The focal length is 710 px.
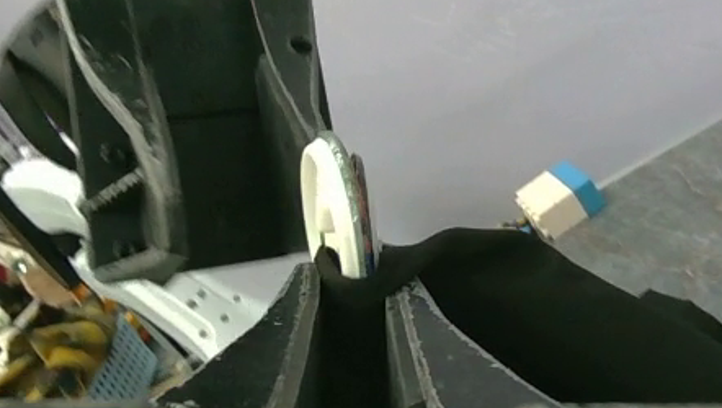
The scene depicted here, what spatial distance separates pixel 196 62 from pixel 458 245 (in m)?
0.126

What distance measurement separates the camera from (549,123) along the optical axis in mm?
735

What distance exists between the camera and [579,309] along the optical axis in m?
0.142

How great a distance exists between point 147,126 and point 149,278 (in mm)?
43

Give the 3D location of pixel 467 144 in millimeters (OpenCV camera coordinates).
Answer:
(113, -63, 747)

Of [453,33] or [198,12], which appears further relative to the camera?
[453,33]

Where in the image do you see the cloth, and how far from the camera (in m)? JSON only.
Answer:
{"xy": [587, 325], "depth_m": 0.141}

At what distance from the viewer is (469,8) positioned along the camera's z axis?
0.685 meters

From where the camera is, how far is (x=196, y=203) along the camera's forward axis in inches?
8.85

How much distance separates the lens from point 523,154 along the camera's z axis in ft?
2.464

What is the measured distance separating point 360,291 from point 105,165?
0.116 metres

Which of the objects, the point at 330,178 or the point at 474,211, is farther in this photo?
the point at 474,211

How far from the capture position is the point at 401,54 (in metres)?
0.706

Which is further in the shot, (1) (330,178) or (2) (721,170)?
(2) (721,170)

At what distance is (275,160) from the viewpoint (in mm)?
225

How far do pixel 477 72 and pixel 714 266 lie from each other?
0.306 m

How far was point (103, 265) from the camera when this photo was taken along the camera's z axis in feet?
0.693

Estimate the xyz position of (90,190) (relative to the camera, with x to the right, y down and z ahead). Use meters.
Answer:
(-0.081, -0.004, 0.211)
